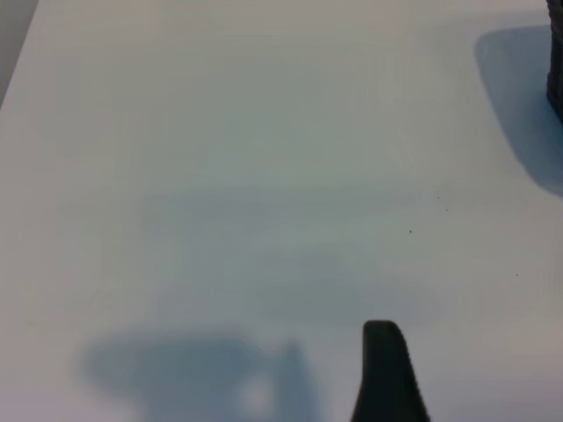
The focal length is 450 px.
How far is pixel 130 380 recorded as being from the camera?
0.312 m

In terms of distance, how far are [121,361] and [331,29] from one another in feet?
1.276

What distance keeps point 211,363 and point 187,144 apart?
7.88 inches

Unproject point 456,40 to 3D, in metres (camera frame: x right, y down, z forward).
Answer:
(0.180, -0.169, 0.486)

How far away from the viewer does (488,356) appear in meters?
0.312

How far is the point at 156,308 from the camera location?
1.115 ft

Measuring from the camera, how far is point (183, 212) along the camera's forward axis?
0.384 m

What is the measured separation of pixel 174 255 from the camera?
36.2 cm

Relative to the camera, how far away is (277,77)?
46.6cm

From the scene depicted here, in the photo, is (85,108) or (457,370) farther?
(85,108)

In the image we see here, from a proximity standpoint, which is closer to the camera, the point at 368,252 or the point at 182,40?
the point at 368,252

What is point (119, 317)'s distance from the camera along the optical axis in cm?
33.7

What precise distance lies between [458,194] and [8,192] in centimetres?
38.9

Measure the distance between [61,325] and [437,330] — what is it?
10.70 inches

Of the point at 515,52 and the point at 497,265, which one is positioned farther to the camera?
the point at 515,52

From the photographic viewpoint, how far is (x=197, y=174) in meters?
0.404

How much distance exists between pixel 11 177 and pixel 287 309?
27.6 centimetres

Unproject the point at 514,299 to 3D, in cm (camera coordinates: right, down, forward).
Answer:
(16.5, 7.3, 33.4)

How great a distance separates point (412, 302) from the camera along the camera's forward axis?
33.4 cm

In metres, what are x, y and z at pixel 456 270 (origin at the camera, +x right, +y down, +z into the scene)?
(0.129, 0.054, 0.347)

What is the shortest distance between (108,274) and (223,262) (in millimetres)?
90
